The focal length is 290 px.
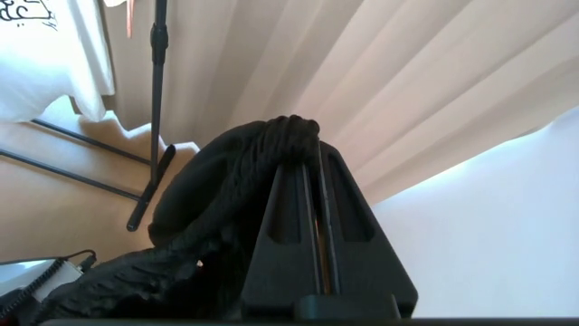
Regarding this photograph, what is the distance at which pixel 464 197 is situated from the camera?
3.166ft

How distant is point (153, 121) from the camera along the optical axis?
821mm

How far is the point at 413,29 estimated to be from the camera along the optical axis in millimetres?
666

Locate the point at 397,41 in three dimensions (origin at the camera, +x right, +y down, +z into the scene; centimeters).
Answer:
(25.5, -29.0, 69.7)

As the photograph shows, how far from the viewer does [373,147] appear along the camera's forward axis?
1.07 metres

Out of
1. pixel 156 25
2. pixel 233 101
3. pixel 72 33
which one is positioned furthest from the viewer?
pixel 233 101

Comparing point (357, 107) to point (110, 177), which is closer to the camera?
point (357, 107)

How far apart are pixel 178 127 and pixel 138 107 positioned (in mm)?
171

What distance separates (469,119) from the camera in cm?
86.8

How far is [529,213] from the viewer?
0.76 metres

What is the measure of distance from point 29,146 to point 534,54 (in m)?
1.62

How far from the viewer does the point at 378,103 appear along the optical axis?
88.2 cm

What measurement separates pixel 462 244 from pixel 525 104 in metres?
0.43

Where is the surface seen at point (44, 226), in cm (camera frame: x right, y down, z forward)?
(-85.6, 21.9, 102.2)

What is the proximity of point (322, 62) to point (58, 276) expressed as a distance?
0.91m

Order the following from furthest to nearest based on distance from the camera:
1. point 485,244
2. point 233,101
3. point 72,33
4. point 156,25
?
1. point 233,101
2. point 485,244
3. point 72,33
4. point 156,25

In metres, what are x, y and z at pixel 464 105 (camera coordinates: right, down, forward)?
(0.490, -0.164, 0.827)

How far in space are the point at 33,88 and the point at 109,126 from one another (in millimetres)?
481

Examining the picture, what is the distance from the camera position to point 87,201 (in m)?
1.11

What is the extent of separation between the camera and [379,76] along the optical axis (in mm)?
794

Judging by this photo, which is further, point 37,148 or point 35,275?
point 37,148

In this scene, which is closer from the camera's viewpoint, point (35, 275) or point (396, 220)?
point (35, 275)

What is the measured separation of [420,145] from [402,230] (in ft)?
1.17
